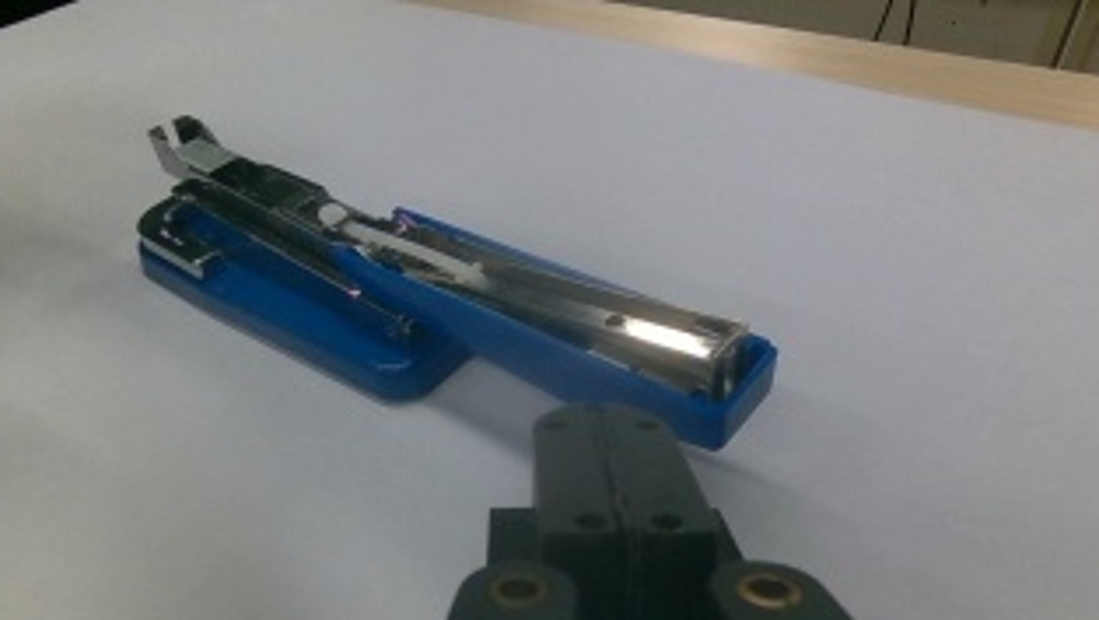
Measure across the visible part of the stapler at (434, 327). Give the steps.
Actual span ≈ 4.4 cm
Endpoints: (408, 398), (468, 237)
Span in pixels = √((468 - 408)² + (398 - 237)²) = 172 px
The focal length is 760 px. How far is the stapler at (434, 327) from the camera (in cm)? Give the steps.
Depth = focal length · actual span / span in pixels = 760 · 4.4 / 172 = 19.4 cm
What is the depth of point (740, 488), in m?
0.171
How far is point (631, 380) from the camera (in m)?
0.152
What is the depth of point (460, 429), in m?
0.193
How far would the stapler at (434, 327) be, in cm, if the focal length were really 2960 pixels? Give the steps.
Depth = focal length · actual span / span in pixels = 2960 · 4.4 / 172 = 75.7 cm
